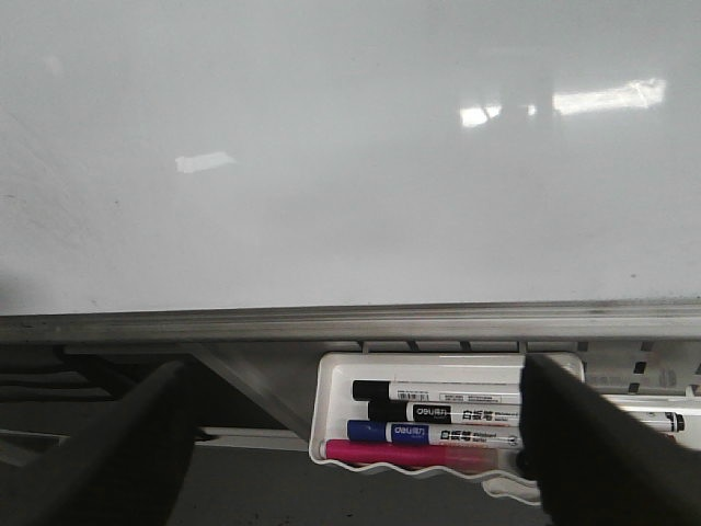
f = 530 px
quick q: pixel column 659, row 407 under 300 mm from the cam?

No.

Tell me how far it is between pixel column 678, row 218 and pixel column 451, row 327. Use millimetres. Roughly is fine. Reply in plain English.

A string stretched from pixel column 678, row 218 to pixel column 451, row 327 would measure 112 mm.

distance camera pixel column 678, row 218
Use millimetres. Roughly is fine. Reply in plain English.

The z-distance from the camera to pixel column 678, row 218 is 230 mm.

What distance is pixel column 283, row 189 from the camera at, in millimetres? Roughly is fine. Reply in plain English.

In camera coordinates, pixel column 283, row 189 has a depth of 279 mm.

